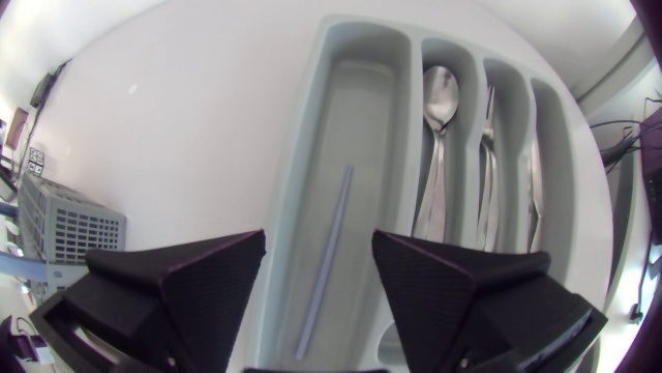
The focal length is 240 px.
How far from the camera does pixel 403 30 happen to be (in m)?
0.175

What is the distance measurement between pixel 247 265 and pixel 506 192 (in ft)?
0.744

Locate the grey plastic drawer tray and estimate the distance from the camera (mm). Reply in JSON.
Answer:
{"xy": [356, 104], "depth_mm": 220}

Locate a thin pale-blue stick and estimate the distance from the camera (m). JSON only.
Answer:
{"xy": [326, 258], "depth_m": 0.184}

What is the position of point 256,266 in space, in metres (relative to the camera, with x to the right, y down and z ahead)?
(-0.030, 0.042, 0.099)

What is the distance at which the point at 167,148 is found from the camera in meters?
0.228

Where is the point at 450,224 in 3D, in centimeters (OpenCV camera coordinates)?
(11.0, 4.3, 17.7)

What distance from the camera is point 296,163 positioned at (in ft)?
0.537

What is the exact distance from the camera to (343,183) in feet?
0.656

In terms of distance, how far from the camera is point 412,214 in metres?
0.141

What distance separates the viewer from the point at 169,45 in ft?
0.941

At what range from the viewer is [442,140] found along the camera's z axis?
19.7cm

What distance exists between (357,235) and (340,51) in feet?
0.576

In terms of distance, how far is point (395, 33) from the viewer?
17.9 centimetres

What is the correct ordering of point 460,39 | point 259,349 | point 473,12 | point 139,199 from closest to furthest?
point 259,349 < point 460,39 < point 139,199 < point 473,12

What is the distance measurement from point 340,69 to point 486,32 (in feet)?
0.858

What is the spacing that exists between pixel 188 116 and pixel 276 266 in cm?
19.8

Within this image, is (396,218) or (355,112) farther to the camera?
(355,112)

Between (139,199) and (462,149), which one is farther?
(139,199)
